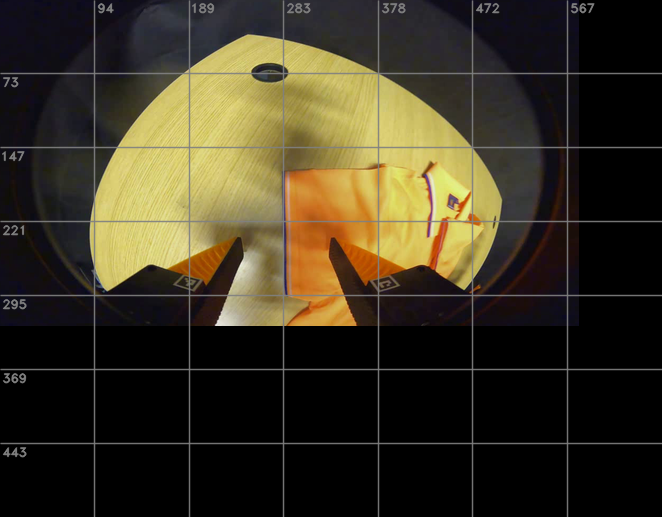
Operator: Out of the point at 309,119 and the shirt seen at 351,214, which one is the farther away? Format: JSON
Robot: {"answer": "point at 309,119"}
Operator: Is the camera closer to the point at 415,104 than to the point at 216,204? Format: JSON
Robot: {"answer": false}
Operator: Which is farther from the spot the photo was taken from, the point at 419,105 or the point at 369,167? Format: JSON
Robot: {"answer": "point at 419,105"}
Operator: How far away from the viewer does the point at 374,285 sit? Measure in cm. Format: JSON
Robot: {"answer_cm": 5.8}
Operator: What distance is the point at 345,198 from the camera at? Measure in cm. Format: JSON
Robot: {"answer_cm": 17.0}
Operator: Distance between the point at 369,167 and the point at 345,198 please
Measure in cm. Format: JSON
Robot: {"answer_cm": 5.8}
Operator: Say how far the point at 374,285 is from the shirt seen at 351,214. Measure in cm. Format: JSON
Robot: {"answer_cm": 10.8}
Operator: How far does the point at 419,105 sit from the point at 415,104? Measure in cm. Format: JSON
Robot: {"answer_cm": 1.6}
